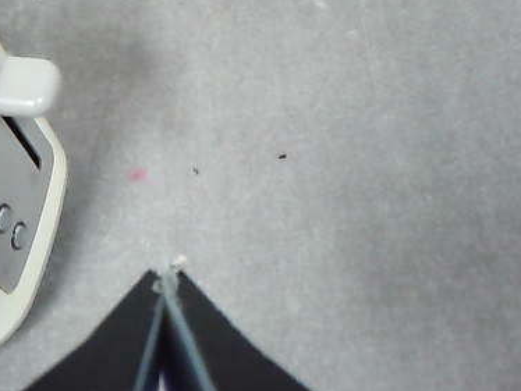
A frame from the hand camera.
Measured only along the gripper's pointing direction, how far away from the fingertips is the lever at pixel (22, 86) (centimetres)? It's 13.8 centimetres.
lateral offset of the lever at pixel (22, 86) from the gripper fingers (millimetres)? 63 millimetres to the left or so.
